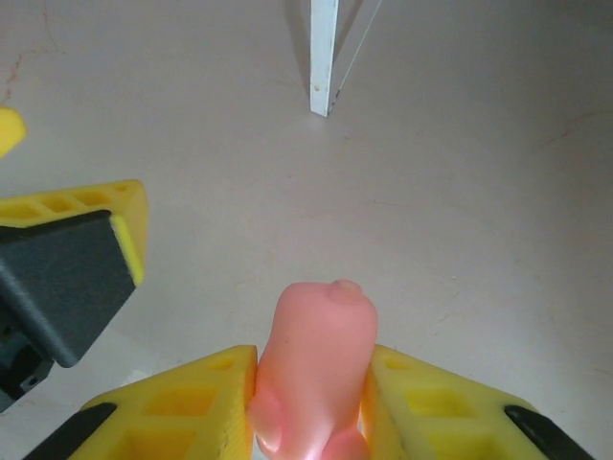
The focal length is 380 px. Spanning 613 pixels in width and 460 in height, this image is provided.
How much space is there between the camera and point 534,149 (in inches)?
9.63

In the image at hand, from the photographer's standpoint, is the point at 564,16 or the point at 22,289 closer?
the point at 22,289

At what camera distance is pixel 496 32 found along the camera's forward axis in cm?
25.5

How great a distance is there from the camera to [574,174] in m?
0.242

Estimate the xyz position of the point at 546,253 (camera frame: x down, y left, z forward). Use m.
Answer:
(0.015, -0.153, 0.236)

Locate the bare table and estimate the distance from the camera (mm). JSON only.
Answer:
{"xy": [479, 193], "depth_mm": 242}

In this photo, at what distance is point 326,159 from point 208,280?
4.27 inches

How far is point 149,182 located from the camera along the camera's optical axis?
9.72 inches

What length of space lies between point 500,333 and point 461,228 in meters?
0.069

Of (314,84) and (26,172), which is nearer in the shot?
(314,84)

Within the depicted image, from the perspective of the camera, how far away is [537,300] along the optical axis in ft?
0.765

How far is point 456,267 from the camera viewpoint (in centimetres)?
23.6

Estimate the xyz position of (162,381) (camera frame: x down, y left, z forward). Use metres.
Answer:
(0.029, 0.027, 0.071)

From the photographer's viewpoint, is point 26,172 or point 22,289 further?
point 26,172

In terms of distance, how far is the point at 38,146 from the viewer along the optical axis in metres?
0.251

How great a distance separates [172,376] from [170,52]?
248 millimetres

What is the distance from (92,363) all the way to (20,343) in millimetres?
131

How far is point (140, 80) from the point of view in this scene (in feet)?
0.839
